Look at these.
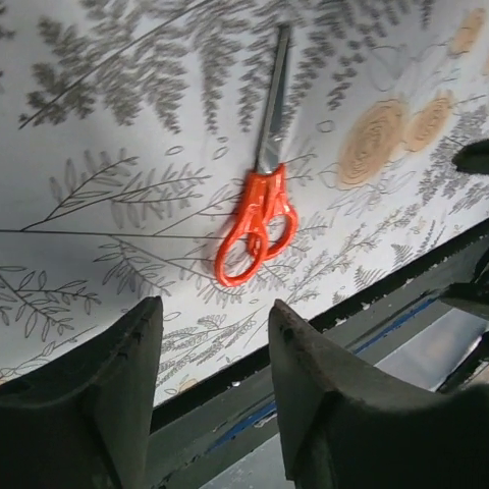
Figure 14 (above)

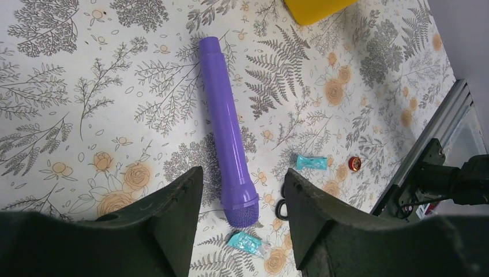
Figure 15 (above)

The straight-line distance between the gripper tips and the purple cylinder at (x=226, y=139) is 15.2cm.
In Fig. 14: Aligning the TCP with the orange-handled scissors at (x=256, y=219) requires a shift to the right.
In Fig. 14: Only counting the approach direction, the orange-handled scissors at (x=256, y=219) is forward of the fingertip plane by 2.7cm.
